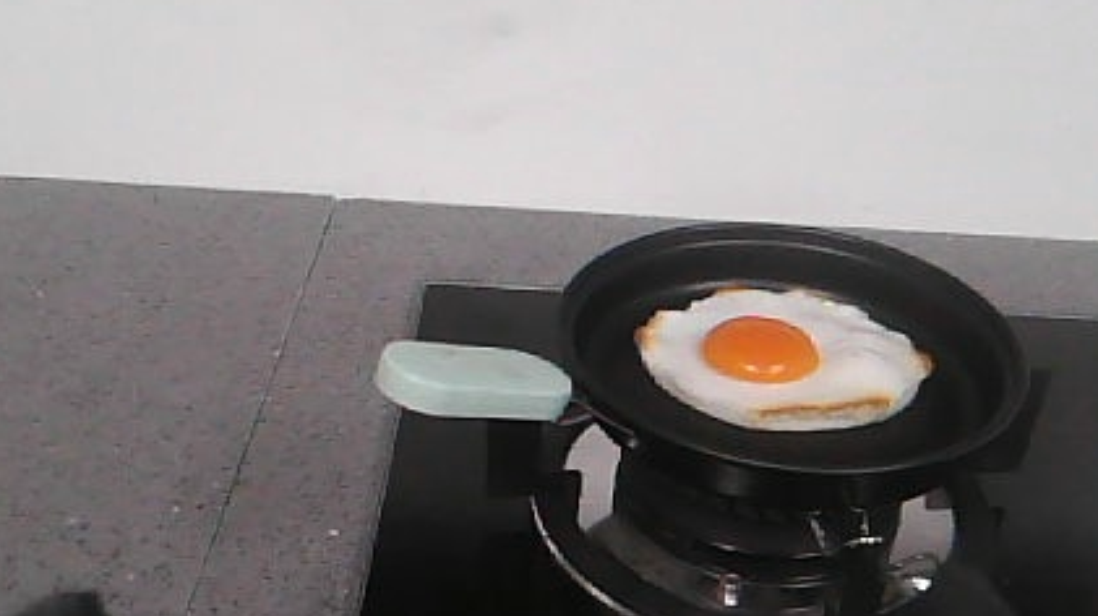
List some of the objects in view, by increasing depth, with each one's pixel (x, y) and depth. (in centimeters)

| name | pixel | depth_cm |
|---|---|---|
| black frying pan | [976, 392] | 44.3 |
| fried egg | [762, 358] | 45.8 |

